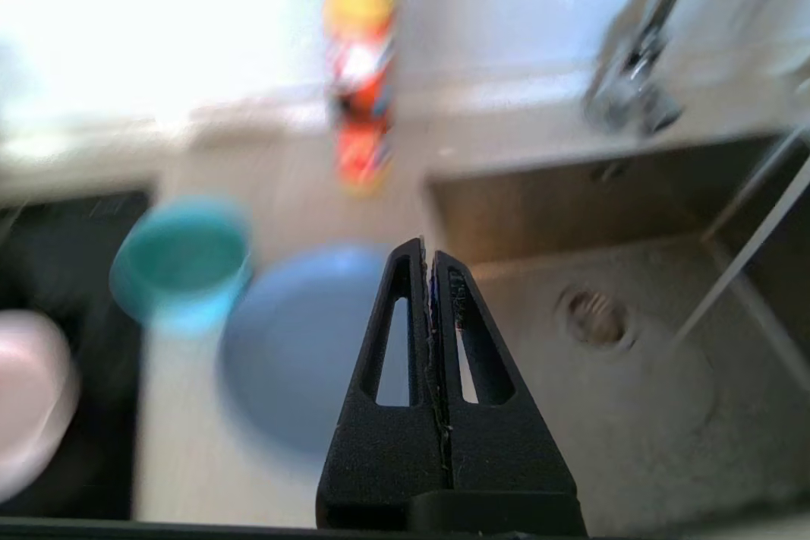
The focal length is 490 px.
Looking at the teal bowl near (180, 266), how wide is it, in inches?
4.7 inches
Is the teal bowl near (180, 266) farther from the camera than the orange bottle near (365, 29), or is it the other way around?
The teal bowl
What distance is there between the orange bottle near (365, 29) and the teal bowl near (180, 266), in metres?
0.282 metres
